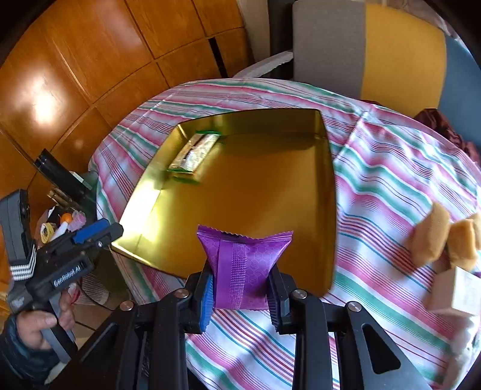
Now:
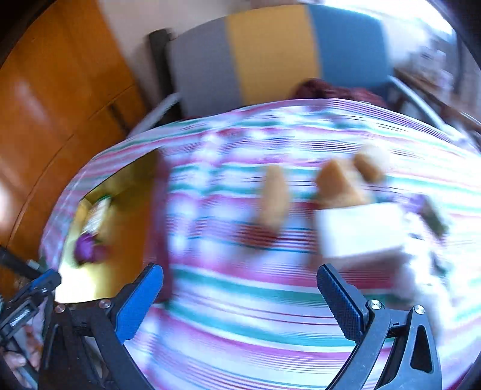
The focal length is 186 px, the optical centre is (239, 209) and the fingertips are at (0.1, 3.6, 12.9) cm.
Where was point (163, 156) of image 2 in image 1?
[322, 122]
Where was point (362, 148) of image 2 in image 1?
[475, 216]
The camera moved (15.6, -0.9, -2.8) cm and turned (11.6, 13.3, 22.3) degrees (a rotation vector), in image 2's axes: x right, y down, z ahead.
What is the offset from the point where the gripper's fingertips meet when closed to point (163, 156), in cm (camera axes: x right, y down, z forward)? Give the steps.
Same point in image 1: (322, 122)
Lens distortion: too large to triangulate
Estimated depth ≈ 30.5 cm
Right of the camera ≈ -13.8 cm
Down from the camera ≈ -9.6 cm
Offset = (right, down, depth) - fingertips = (-13.8, -9.6, 30.5) - (0.1, 3.6, 12.9) = (-13.9, -13.2, 17.6) cm
Would closing now pinch that exact spot? no
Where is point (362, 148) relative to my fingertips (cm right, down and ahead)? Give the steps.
Same point in image 1: (475, 216)
Lens distortion: too large to triangulate
Estimated depth ≈ 22.3 cm
Right of the camera ≈ 18.6 cm
Down from the camera ≈ -9.3 cm
Offset = (right, down, depth) - fingertips = (18.6, -9.3, 22.3) - (0.1, 3.6, 12.9) = (18.5, -12.9, 9.4) cm
Would closing now pinch that exact spot? no
